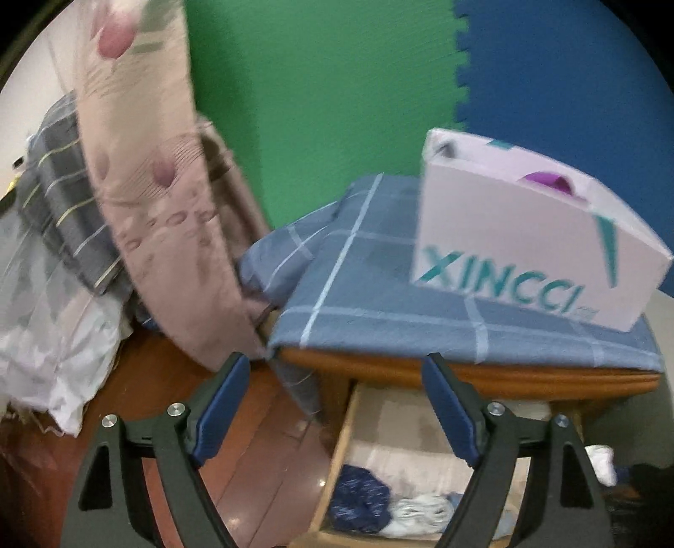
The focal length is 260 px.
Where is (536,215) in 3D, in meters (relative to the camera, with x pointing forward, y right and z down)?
(0.142, 0.146, -0.052)

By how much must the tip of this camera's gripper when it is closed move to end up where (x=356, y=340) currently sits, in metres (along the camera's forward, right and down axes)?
(0.045, 0.014, 0.002)

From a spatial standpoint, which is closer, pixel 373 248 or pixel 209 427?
pixel 209 427

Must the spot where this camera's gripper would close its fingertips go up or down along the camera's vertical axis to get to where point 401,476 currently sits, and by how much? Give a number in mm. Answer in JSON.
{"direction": "down", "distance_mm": 220}

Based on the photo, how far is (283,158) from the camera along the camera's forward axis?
0.547m

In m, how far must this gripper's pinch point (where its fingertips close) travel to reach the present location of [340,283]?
0.103

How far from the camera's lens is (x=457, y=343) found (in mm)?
160

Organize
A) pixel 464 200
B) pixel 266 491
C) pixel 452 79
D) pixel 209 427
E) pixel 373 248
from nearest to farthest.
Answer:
1. pixel 209 427
2. pixel 464 200
3. pixel 373 248
4. pixel 452 79
5. pixel 266 491

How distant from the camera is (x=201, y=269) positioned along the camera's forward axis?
1.710 ft

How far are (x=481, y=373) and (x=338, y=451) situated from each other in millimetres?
185

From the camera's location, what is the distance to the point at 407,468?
281 millimetres

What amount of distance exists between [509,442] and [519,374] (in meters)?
0.137

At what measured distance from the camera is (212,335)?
1.908 feet

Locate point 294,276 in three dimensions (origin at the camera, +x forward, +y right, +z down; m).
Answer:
(0.476, -0.076, -0.019)

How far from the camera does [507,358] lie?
0.150 m

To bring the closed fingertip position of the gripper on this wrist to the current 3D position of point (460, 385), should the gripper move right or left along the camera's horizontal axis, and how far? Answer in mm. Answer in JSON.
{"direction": "right", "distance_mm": 46}

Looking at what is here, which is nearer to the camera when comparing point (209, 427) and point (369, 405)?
point (209, 427)

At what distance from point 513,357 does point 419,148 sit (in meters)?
0.439

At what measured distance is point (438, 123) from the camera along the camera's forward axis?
39.7 centimetres

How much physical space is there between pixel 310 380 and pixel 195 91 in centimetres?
74.7

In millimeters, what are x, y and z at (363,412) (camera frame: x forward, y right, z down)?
(349, 41, 185)

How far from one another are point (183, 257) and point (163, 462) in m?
0.550

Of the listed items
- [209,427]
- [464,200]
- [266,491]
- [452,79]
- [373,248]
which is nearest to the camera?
[209,427]

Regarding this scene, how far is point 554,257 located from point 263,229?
58.9 cm

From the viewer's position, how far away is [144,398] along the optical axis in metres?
0.596

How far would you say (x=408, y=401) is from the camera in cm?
35.8

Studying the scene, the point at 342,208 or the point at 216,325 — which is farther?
the point at 216,325
